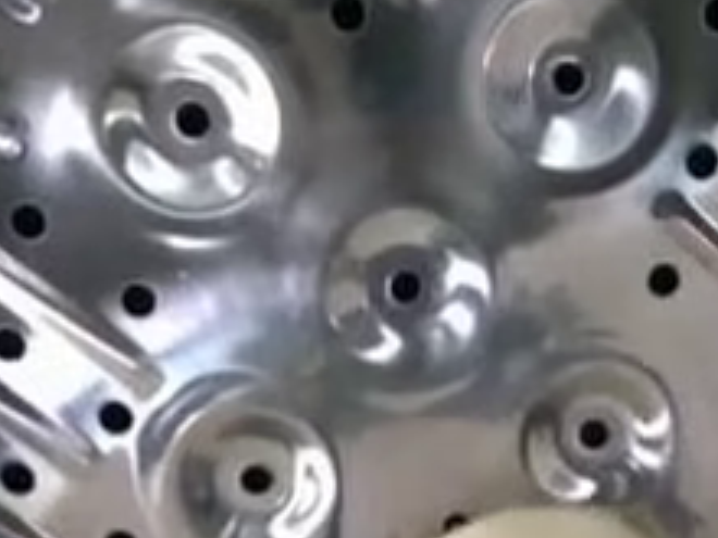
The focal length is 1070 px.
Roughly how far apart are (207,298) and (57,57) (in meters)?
0.05

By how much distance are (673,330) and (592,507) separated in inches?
1.66

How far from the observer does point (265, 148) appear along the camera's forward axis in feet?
0.70

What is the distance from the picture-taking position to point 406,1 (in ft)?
0.68

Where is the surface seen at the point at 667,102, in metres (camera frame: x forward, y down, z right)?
(0.210, -0.033, 0.061)

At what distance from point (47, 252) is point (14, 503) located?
54mm

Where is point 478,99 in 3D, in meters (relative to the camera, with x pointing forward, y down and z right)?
(0.212, -0.033, 0.024)

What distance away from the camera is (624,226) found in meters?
0.21

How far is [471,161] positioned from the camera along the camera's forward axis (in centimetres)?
21.4

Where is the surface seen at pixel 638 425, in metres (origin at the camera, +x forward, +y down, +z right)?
(0.222, 0.033, 0.060)

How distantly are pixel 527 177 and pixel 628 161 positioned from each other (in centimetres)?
2.1

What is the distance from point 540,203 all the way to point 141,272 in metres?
0.08

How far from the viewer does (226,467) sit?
0.23m

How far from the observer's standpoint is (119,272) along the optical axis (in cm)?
21.9

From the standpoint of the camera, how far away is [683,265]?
215 mm

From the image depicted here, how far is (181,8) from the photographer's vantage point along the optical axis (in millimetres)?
209

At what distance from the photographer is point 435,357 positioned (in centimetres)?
22.1
